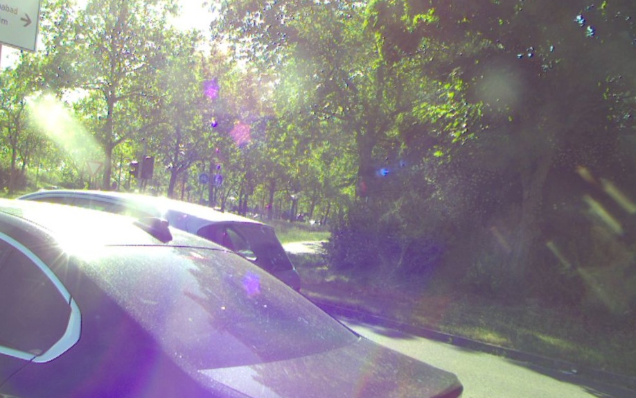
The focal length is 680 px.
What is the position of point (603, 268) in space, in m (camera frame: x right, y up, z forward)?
(5.26, -1.27, 13.74)

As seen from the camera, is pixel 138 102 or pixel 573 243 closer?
pixel 573 243

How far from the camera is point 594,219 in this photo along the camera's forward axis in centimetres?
1629

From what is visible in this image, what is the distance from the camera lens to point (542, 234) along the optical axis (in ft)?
45.7

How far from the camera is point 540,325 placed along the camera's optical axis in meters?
13.0

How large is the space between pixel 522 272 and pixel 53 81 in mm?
25486

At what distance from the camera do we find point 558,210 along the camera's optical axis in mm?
16286

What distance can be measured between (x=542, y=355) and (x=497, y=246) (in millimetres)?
5922

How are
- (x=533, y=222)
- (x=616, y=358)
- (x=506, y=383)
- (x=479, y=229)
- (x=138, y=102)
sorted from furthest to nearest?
(x=138, y=102), (x=479, y=229), (x=533, y=222), (x=616, y=358), (x=506, y=383)

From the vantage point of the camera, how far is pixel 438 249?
16185mm

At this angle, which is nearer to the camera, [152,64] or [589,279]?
[589,279]

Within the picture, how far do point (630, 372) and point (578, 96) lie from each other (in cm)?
462

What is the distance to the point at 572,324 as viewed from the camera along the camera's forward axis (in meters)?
13.1

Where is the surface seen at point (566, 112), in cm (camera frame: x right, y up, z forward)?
(417, 142, 1253)

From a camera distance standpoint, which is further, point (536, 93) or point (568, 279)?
point (568, 279)

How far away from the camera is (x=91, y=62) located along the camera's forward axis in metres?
32.3

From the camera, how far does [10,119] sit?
50.5 meters

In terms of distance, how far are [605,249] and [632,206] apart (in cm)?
365

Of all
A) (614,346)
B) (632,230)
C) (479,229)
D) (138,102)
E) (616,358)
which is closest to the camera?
(616,358)

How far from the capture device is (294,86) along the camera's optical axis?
113 feet

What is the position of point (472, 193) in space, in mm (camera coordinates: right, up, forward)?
(4070, 136, 19341)

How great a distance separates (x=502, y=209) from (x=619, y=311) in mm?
5173

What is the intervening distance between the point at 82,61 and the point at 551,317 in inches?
1034
